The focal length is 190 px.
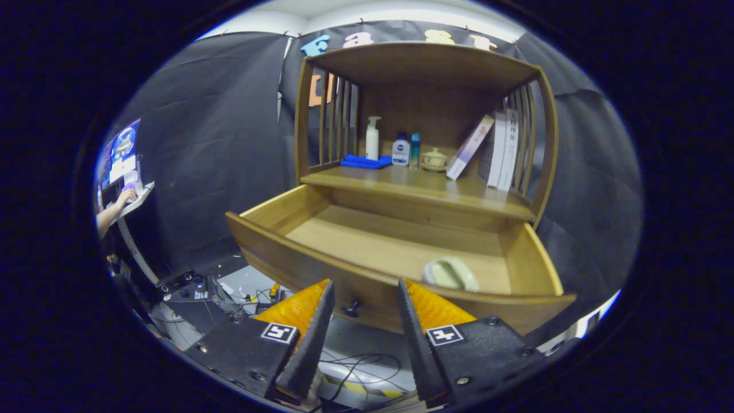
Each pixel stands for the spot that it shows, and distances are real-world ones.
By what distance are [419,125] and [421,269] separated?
0.540 metres

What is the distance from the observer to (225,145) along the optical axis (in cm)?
73.6

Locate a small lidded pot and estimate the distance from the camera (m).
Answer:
(434,159), 0.543 m

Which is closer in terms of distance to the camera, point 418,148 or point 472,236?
point 472,236

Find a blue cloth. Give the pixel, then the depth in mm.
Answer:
(365,162), 570 mm

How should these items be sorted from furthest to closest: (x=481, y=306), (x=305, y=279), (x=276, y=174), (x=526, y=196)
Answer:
(x=276, y=174), (x=526, y=196), (x=305, y=279), (x=481, y=306)

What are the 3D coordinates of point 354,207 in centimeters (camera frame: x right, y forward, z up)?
(-5.2, 52.5, 0.3)

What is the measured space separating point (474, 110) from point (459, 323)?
27.06 inches

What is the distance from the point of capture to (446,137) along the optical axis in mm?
562

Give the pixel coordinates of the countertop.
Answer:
[424,186]

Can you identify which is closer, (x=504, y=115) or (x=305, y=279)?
(x=305, y=279)

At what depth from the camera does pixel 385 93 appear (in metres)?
0.556

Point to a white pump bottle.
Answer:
(373, 138)

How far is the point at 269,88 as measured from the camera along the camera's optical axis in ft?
2.585

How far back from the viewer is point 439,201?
0.325 metres

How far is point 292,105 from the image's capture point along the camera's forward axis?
945mm

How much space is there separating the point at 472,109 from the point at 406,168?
356 millimetres

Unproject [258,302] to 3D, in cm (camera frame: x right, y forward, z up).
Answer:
(-67.4, 79.8, -63.9)

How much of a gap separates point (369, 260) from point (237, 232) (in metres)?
0.255

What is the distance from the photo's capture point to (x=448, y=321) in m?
0.075

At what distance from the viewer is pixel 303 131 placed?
390 millimetres
